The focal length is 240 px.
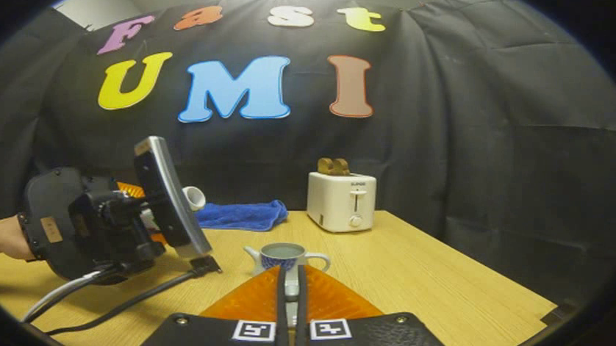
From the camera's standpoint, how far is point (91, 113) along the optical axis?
0.663 m

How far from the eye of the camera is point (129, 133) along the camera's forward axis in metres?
0.688

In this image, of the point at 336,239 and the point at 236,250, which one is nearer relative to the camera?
the point at 236,250

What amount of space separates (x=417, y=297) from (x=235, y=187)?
2.040ft

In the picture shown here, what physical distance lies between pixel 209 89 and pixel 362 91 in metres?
0.500

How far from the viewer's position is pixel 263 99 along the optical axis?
72.6 centimetres

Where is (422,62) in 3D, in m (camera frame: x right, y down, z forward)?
(0.436, -0.467, 0.738)

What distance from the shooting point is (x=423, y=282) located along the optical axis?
11.59 inches

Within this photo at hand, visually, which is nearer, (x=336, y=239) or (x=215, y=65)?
(x=336, y=239)

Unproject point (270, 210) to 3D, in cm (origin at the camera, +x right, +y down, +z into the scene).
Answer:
(-9.6, 10.8, 61.1)

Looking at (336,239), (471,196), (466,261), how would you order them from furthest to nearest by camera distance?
(471,196)
(336,239)
(466,261)

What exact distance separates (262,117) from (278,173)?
0.663ft

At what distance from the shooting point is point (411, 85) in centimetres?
75.7

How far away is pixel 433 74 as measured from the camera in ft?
2.369

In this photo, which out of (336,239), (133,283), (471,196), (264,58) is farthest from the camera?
(264,58)

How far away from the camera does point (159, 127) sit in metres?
0.698

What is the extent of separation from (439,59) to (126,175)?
124.3cm

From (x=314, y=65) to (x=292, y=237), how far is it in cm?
61.8

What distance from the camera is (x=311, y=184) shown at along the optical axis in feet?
2.235

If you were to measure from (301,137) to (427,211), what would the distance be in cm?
50.3

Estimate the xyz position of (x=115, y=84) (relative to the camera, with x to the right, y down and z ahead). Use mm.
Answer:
(-733, -443, 674)

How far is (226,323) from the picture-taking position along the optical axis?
0.212ft

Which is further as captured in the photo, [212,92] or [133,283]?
[212,92]
